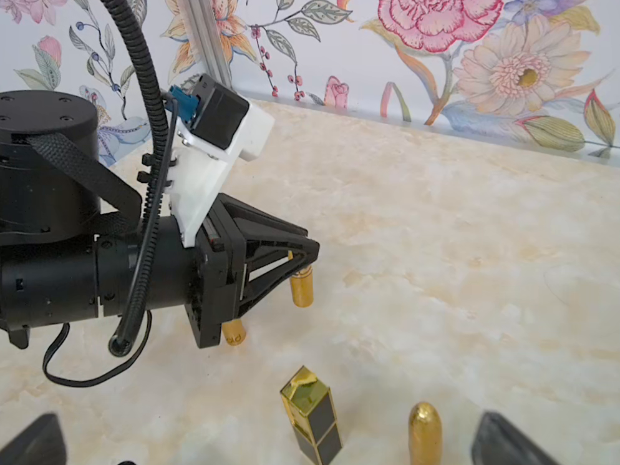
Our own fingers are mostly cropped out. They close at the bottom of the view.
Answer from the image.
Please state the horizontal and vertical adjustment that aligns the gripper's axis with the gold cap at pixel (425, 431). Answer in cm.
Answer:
right by 8.8, then down by 12.5
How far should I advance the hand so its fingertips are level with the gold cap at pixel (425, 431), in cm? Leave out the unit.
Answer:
9.6
